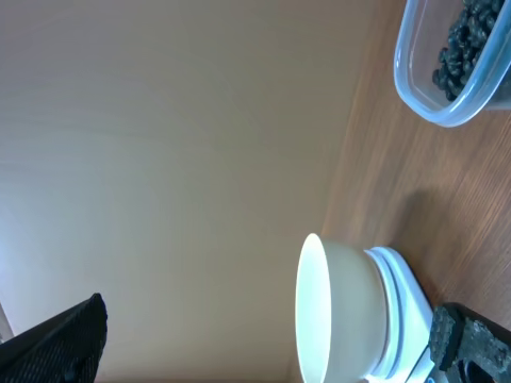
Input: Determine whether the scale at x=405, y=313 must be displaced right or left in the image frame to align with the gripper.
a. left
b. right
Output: a
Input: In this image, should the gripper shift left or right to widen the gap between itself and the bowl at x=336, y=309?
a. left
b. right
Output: a
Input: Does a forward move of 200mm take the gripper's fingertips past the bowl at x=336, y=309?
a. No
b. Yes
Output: b
